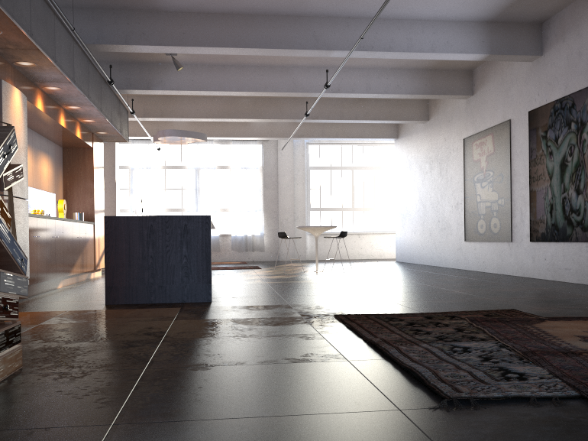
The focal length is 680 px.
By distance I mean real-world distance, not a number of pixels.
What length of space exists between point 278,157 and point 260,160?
593mm

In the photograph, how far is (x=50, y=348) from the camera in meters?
4.41

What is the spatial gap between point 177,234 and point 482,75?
25.7 feet

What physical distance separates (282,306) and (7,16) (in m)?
3.70

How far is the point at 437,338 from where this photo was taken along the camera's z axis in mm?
4418

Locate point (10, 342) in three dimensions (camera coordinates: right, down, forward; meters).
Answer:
(-1.49, 0.64, 3.59)

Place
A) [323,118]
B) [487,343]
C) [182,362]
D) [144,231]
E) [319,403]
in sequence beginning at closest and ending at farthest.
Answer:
[319,403] < [182,362] < [487,343] < [144,231] < [323,118]

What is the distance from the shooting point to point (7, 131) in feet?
11.7

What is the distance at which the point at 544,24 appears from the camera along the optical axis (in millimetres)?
10391

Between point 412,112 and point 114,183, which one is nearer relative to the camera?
point 412,112

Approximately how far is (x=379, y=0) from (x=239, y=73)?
161 inches

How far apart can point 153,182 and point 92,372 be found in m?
17.9

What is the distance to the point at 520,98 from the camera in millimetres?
11224

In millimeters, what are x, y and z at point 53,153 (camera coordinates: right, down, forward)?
(-4206, -1169, 12021)

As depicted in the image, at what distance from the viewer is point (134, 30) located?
9792mm

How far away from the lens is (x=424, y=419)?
8.20 ft

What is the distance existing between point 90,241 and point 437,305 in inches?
302

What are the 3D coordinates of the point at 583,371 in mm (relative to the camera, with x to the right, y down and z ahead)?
(1379, 721, 3158)

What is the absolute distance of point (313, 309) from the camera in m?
6.46

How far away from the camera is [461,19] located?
10254 millimetres

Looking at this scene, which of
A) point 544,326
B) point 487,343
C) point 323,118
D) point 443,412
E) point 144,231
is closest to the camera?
point 443,412

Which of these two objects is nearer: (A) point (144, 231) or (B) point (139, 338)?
(B) point (139, 338)

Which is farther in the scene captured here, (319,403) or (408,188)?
(408,188)
